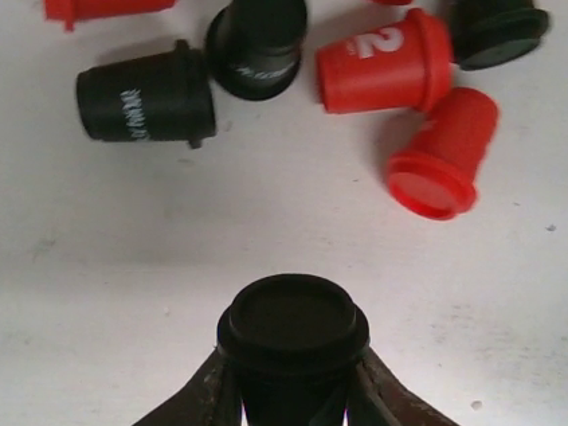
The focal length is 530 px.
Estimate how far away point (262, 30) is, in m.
0.162
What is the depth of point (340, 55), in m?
0.183
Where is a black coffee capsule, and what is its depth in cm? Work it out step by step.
Pixel: (155, 97)
Edges: (81, 116), (210, 89)
Size in the image = √((210 − 81)² + (116 − 89)²) = 132 px
Actual size ≈ 4.4 cm
Depth = focal length × actual size ÷ size in the image = 530 × 4.4 ÷ 132 = 17.7 cm
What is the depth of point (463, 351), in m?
0.232
